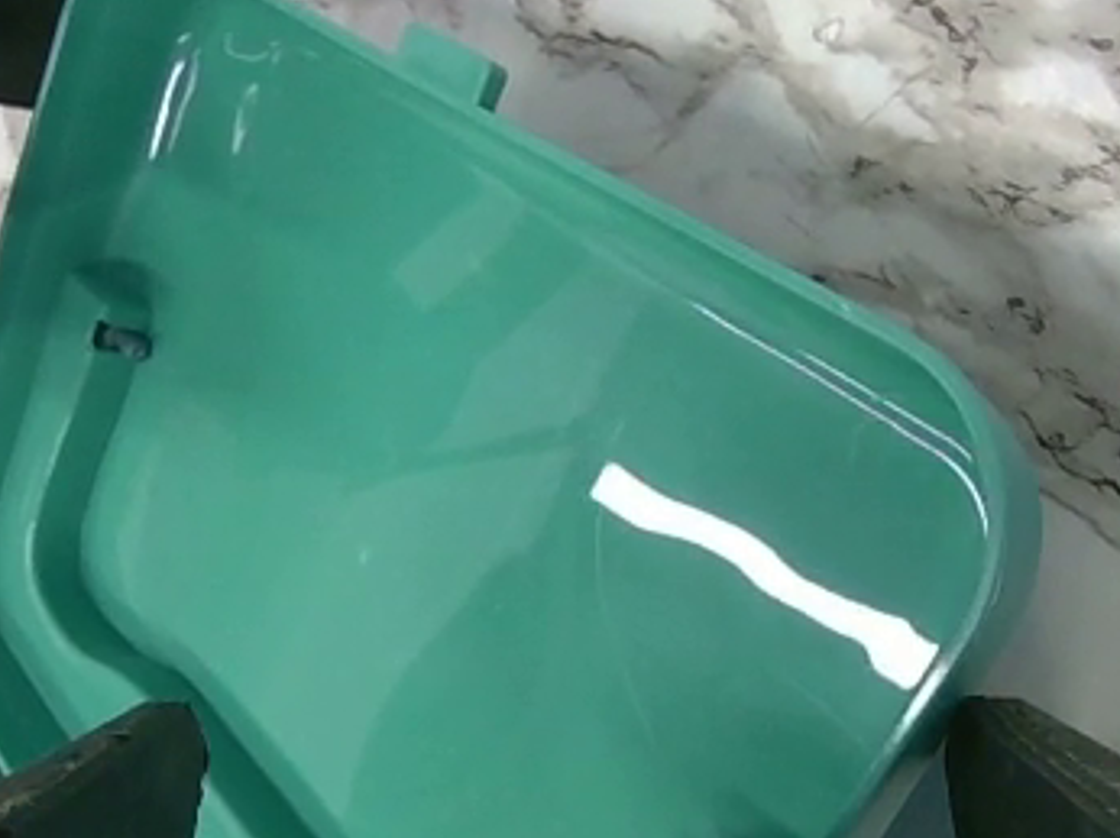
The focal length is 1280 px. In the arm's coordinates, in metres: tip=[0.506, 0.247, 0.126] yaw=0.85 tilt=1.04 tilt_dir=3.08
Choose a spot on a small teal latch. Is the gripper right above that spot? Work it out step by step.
Small teal latch: at (454, 69)
Spot straight below the gripper: (743, 673)
Offset right in the image ~ -0.044 m
Offset up in the image ~ 0.084 m
Image right, in the arm's axes = (cos(yaw), sin(yaw)) = (cos(0.85), sin(0.85)) = (0.660, 0.751)
Image up, in the arm's axes = (-sin(yaw), cos(yaw)) = (-0.751, 0.660)
Move = offset right * image right + offset up * image up = -0.044 * (0.660, 0.751) + 0.084 * (-0.751, 0.660) = (-0.092, 0.022) m
Goal = tip + move = (0.506, 0.247) + (-0.092, 0.022) = (0.414, 0.269) m
Length of the move = sqrt((-0.092)**2 + 0.022**2) = 0.095 m
Lined up (within 0.02 m)? 0.095 >= 0.02, so no
